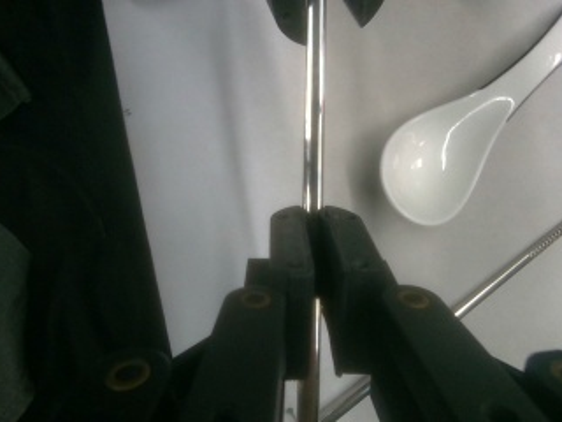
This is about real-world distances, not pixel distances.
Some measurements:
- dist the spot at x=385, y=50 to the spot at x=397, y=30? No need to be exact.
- 1 cm
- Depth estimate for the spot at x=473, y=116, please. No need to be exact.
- 16 cm
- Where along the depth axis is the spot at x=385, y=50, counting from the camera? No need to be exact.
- 17 cm
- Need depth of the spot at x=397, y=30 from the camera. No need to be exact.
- 17 cm
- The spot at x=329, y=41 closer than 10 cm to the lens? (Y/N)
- N
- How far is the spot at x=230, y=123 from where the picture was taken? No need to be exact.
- 16 cm
